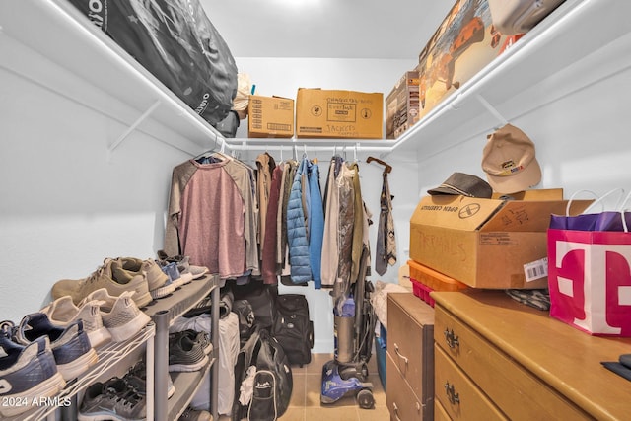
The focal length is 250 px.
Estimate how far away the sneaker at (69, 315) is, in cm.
71.1
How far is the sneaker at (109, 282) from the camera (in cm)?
89.8
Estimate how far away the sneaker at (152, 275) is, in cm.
102.4
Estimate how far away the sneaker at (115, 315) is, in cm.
75.4
